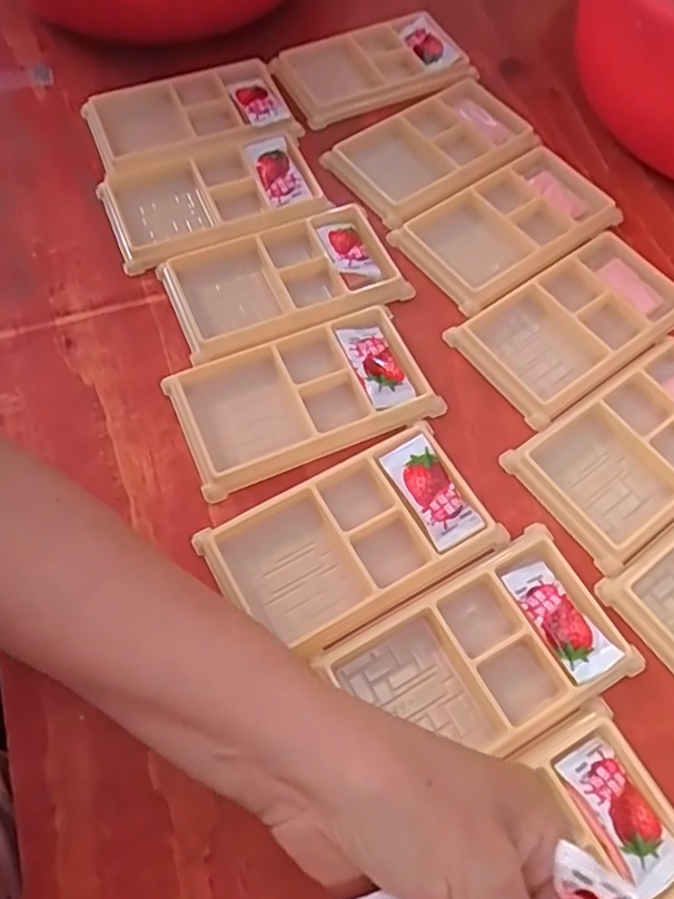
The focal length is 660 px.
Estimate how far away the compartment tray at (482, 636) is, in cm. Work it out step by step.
Edges: (320, 672), (549, 531)
Real size ~ 12.4 cm
Apparent size = sqrt((549 - 320)**2 + (672 - 531)**2) = 269 px
Distance = focal length * real size / apparent size = 660 * 12.4 / 269 = 30.4 cm
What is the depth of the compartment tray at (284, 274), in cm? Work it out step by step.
Edges: (175, 313), (384, 250)
Real size ~ 13.2 cm
Apparent size = sqrt((384 - 175)**2 + (313 - 250)**2) = 218 px
Distance = focal length * real size / apparent size = 660 * 13.2 / 218 = 40.0 cm
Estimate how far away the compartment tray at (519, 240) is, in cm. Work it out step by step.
Edges: (427, 276), (584, 176)
Real size ~ 12.0 cm
Apparent size = sqrt((584 - 427)**2 + (276 - 176)**2) = 186 px
Distance = focal length * real size / apparent size = 660 * 12.0 / 186 = 42.6 cm
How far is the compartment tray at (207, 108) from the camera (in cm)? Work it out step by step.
Edges: (90, 131), (281, 96)
Real size ~ 13.7 cm
Apparent size = sqrt((281 - 90)**2 + (131 - 96)**2) = 194 px
Distance = focal length * real size / apparent size = 660 * 13.7 / 194 = 46.6 cm
